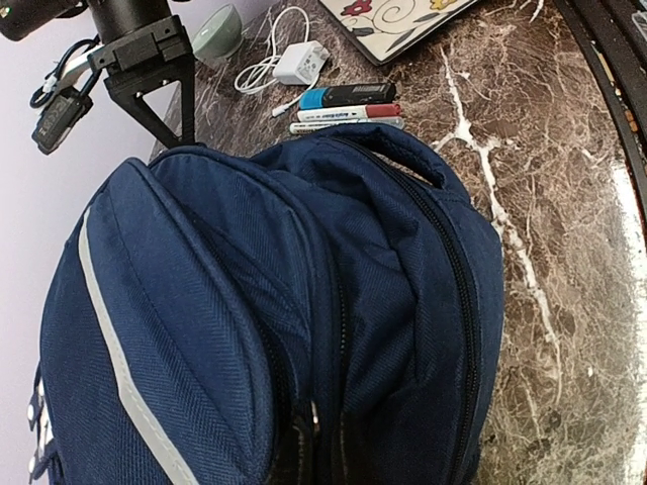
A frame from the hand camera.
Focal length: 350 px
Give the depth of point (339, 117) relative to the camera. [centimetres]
roughly 30.9 centimetres
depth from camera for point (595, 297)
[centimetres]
roughly 14.7 centimetres
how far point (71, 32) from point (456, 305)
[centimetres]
roughly 86.1 centimetres
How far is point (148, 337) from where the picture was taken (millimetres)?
roughly 116 millimetres
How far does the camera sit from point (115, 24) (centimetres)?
roughly 17.2 centimetres
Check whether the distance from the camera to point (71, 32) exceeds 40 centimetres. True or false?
true
